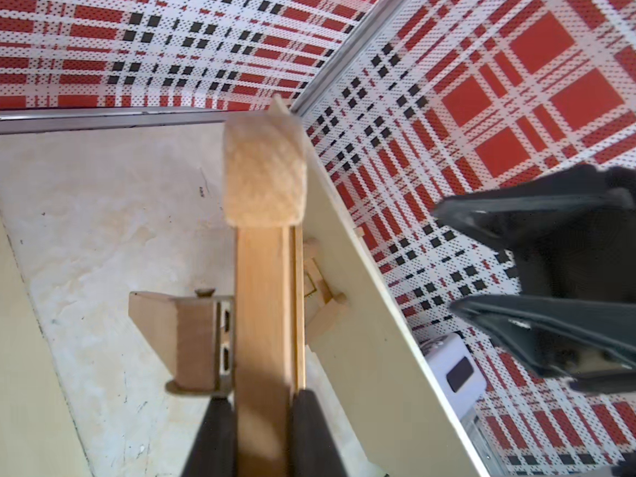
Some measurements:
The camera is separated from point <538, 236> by 238 millimeters.
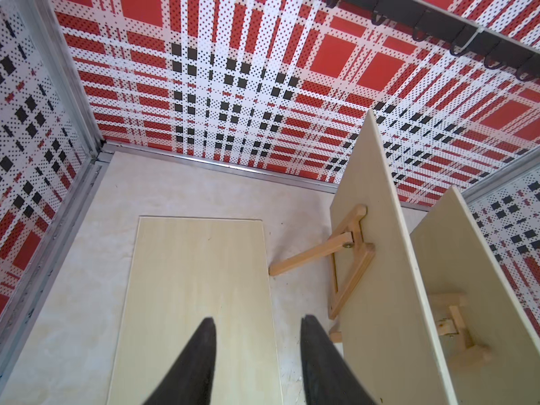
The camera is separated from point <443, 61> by 484 millimeters.
